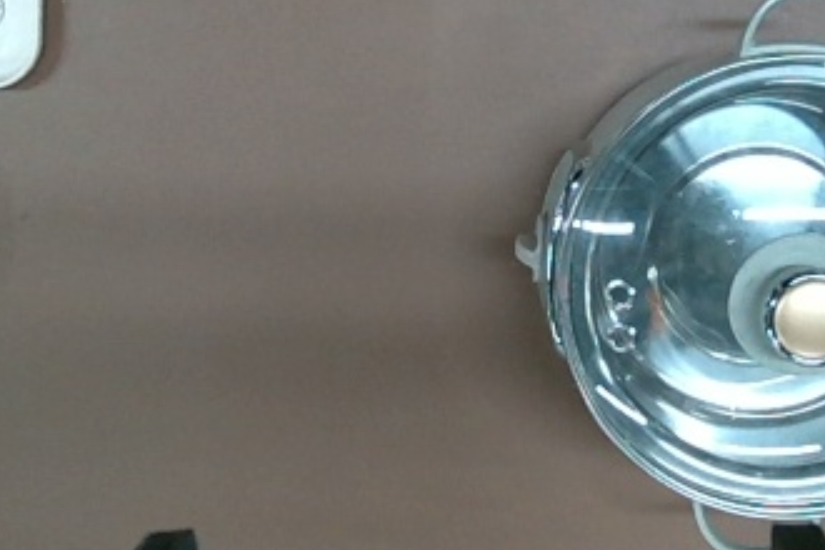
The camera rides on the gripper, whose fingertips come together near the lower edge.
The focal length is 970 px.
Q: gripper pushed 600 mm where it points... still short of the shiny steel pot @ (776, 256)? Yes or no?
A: No
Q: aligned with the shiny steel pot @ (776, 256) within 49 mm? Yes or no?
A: No
